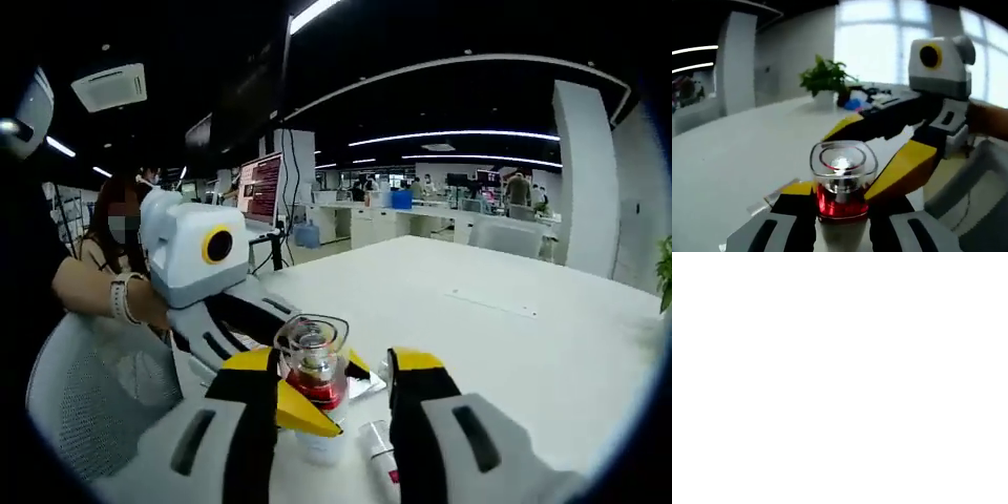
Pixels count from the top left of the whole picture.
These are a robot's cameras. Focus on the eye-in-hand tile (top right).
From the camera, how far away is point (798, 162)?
34.2cm

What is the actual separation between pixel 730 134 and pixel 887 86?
206.1cm

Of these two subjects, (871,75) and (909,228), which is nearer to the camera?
(909,228)

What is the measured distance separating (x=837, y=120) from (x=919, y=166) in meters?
0.641

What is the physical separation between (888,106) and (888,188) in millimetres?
88

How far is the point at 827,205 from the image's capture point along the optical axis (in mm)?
77

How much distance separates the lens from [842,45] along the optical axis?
2015 millimetres

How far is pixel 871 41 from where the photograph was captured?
1.851m

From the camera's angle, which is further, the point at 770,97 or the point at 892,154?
the point at 770,97

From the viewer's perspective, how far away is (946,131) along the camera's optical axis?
0.078m

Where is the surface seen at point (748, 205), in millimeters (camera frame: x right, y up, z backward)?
(-172, -151, -186)

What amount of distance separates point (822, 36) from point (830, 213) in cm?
258.0

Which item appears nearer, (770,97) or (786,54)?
(786,54)

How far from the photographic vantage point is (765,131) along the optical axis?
0.531 metres

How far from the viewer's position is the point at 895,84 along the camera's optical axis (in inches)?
76.85

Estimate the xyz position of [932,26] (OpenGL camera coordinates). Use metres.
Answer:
(1.479, 1.557, -1.371)

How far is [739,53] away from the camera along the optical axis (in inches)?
69.80

